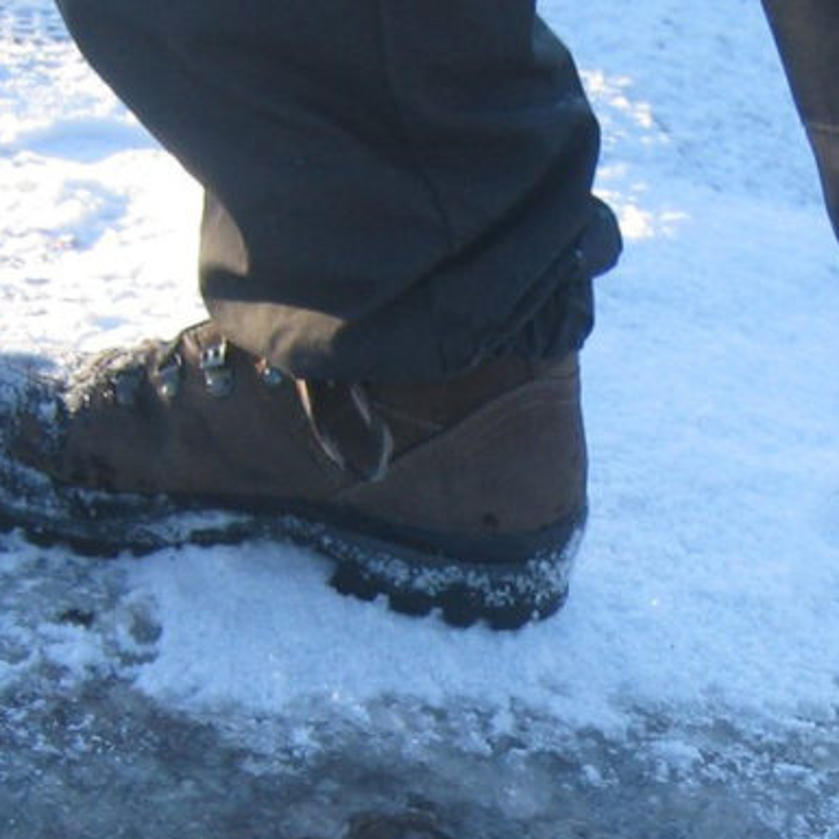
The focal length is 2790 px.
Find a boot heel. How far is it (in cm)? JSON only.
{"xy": [454, 580], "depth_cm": 111.8}
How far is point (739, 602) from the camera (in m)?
1.200
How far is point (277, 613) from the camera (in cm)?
111.1
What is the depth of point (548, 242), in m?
1.049
